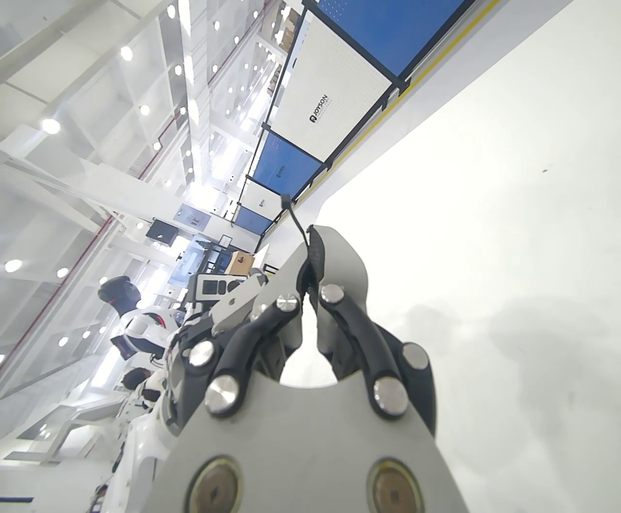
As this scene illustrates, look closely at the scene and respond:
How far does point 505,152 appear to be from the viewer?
23.7 cm

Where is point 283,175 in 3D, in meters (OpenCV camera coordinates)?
(-0.657, -0.971, 3.241)

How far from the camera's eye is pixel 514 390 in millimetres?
155

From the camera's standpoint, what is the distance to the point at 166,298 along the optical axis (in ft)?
14.074

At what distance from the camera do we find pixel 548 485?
0.123 m

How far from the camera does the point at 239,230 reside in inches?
182.97

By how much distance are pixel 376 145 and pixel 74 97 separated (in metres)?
4.031

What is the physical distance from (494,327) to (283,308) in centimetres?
19.2

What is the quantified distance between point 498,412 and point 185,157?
249.51 inches

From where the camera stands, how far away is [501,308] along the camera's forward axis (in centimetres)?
18.2

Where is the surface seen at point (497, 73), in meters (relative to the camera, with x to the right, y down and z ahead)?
(0.232, -0.227, 0.295)

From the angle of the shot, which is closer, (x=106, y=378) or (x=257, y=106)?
(x=106, y=378)

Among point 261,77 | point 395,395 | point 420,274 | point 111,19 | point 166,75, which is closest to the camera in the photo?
point 395,395

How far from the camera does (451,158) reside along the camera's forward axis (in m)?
0.305

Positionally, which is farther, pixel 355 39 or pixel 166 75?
pixel 166 75

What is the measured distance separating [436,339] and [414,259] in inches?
4.04

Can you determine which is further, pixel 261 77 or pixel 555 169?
pixel 261 77

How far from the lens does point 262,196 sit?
151.93 inches

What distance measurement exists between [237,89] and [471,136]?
20.618ft

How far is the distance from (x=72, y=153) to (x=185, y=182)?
7.182 ft

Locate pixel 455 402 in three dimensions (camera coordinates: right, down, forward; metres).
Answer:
(0.109, 0.137, 0.183)

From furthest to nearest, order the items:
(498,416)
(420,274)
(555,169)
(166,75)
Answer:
(166,75), (420,274), (555,169), (498,416)

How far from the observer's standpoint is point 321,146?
2589mm
